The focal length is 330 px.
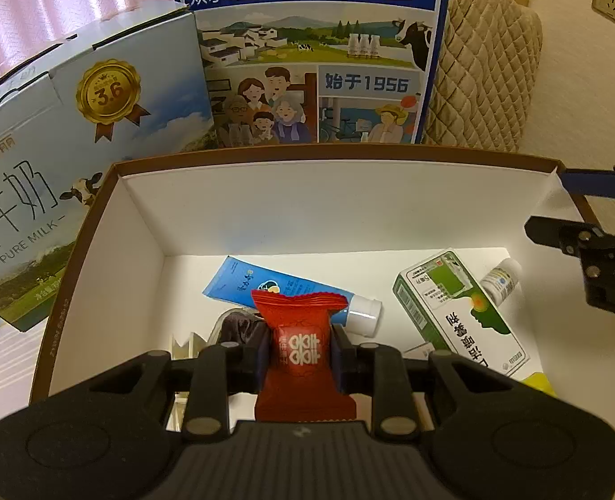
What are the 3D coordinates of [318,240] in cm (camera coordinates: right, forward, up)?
(1.0, 28.0, 0.8)

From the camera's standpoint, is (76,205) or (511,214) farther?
(511,214)

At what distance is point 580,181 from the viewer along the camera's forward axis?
16.7cm

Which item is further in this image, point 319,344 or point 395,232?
point 395,232

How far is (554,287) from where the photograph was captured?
21.8 cm

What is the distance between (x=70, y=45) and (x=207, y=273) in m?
0.225

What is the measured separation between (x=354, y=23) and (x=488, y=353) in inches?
10.83

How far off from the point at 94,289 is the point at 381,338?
21.0 centimetres

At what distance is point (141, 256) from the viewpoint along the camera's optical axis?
0.804ft

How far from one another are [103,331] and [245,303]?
0.113m

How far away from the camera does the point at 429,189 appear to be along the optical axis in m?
0.232

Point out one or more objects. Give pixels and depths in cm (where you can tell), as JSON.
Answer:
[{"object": "open brown-rimmed box", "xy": [311, 206], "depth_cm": 24.6}, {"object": "pale blue milk carton", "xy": [65, 166], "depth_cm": 18.8}, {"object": "red candy packet", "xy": [298, 319], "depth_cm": 14.7}, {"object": "small bottle", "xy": [501, 278], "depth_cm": 24.7}, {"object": "blue tube", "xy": [266, 284]}, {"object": "dark blue milk carton", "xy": [311, 55], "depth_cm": 25.2}]

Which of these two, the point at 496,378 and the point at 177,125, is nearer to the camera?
the point at 496,378

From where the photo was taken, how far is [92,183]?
0.701 ft

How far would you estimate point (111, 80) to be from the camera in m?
0.172

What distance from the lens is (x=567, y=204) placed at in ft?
0.643

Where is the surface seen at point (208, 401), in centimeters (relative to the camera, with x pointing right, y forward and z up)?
(-2.3, 6.9, -3.5)

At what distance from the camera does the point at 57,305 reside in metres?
0.144
